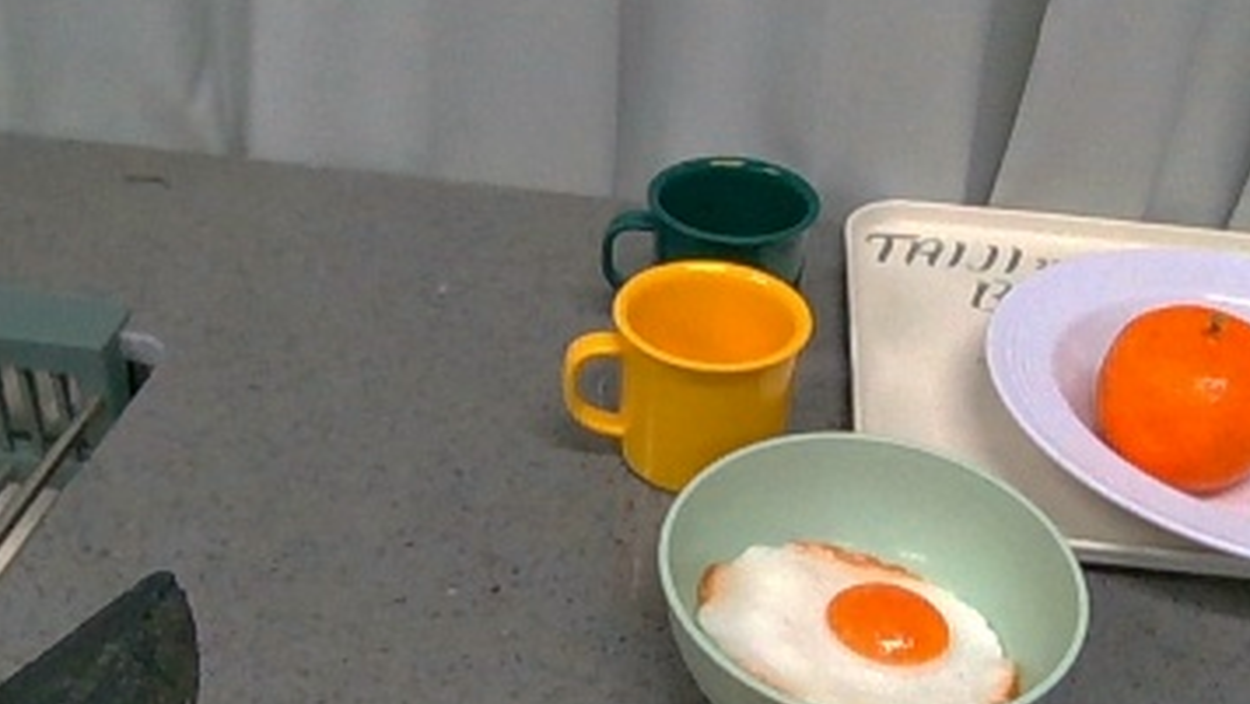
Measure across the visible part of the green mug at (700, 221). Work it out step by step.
Physical size ~ 9.2 cm
Edge pixels: (609, 223), (813, 219)
Apparent size = sqrt((813 - 609)**2 + (223 - 219)**2) = 204 px
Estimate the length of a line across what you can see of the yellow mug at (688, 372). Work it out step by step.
Physical size ~ 9.0 cm
Edge pixels: (620, 446), (775, 279)
Apparent size = sqrt((775 - 620)**2 + (446 - 279)**2) = 228 px
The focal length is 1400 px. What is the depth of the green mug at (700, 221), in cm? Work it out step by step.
Distance = focal length * physical size / apparent size = 1400 * 9.2 / 204 = 63.1 cm
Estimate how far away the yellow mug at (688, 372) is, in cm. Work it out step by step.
Distance = focal length * physical size / apparent size = 1400 * 9.0 / 228 = 55.3 cm
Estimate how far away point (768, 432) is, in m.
0.537
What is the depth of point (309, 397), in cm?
59.4
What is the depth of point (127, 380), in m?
0.631
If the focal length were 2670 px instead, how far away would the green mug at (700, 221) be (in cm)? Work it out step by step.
Distance = focal length * physical size / apparent size = 2670 * 9.2 / 204 = 120.4 cm
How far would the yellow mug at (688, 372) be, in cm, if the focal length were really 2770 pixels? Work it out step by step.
Distance = focal length * physical size / apparent size = 2770 * 9.0 / 228 = 109.3 cm
